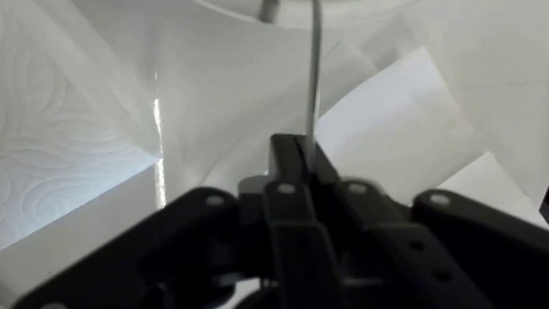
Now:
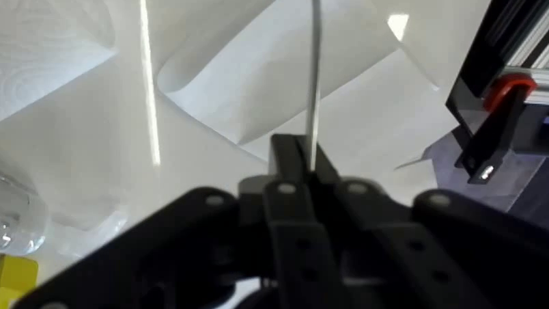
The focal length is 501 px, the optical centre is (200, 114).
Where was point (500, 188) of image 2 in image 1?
hidden
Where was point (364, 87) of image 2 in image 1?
hidden
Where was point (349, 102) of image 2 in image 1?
hidden
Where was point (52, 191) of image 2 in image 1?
out of view
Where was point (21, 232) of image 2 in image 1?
out of view
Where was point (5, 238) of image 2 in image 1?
out of view
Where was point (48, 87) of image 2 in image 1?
[75, 202]
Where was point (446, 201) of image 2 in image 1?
on the gripper
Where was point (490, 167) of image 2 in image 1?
out of view
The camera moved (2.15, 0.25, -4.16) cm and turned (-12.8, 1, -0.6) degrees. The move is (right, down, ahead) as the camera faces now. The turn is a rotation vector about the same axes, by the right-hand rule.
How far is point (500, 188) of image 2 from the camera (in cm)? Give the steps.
Same point in image 1: hidden, so can't triangulate
Estimated depth ≈ 190.3 cm
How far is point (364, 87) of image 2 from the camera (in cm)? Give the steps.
Same point in image 1: hidden, so can't triangulate
Estimated depth ≈ 29.6 cm
